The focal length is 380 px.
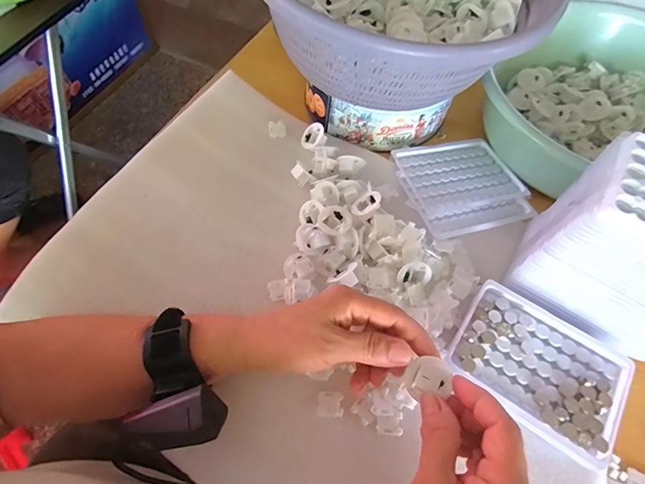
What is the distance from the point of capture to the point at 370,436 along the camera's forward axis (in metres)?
0.305

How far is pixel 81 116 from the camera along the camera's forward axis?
1409 millimetres

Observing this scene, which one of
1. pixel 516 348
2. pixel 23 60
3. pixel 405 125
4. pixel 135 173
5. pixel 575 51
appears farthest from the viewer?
pixel 23 60

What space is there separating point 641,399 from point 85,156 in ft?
3.557

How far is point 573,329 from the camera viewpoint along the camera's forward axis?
349mm

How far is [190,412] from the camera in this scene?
0.249 m

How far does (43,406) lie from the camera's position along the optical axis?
26.1cm

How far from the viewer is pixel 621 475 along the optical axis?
31.6cm

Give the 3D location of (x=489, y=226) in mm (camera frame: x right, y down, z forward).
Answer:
(174, -16, 409)

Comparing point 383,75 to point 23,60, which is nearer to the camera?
point 383,75

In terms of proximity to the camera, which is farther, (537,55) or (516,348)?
(537,55)

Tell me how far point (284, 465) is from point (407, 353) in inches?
5.33

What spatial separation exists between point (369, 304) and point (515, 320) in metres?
0.149

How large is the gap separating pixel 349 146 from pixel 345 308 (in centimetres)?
24.7

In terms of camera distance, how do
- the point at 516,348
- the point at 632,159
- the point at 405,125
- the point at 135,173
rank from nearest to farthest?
the point at 632,159, the point at 516,348, the point at 135,173, the point at 405,125

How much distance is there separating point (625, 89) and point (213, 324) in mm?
562

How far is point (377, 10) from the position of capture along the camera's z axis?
388 mm

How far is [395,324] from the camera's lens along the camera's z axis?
274 millimetres

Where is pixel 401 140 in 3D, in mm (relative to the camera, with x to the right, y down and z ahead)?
(94, -123, 461)

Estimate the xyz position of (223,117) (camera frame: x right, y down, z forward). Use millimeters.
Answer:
(-118, -147, 436)

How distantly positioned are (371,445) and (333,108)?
34.8 centimetres

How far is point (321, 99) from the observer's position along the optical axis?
1.502ft

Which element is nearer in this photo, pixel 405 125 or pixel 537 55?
pixel 405 125
